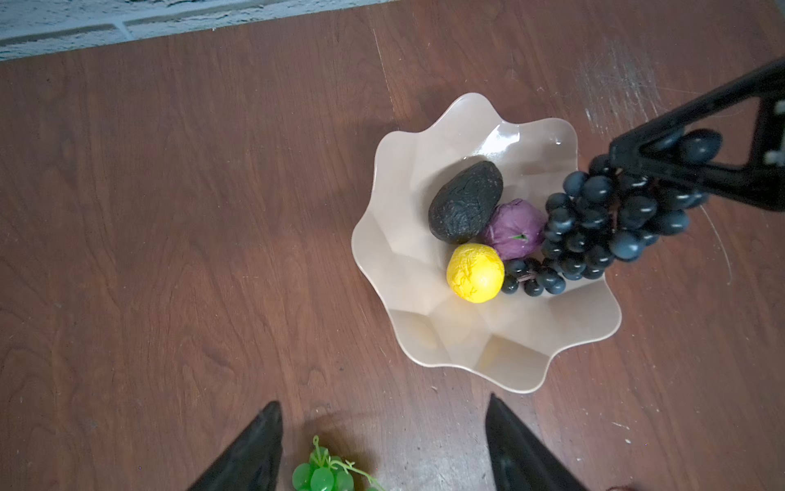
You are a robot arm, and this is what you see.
Input: Is the fruit bowl seen at (x=503, y=338) to the right of the gripper?
Output: Yes.
Input: Sideways direction to move the gripper away from the avocado?
Output: Left.
Input: Which side of the frame should the lemon be slid toward to align with the gripper?
Output: Left.
